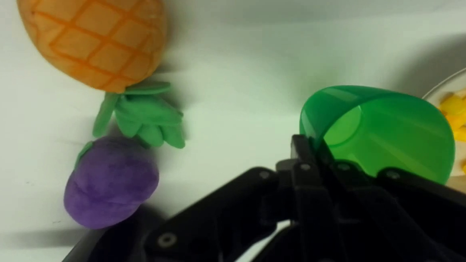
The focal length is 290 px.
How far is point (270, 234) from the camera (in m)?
0.124
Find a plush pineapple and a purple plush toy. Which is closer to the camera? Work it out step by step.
Plush pineapple: pixel (93, 29), depth: about 17.3 cm
Purple plush toy: pixel (111, 182), depth: about 23.3 cm
Comparison: 17.3 < 23.3
Answer: plush pineapple
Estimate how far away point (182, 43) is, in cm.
24.2
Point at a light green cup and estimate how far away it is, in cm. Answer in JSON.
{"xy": [393, 133], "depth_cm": 19.4}
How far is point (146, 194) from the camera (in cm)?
25.7
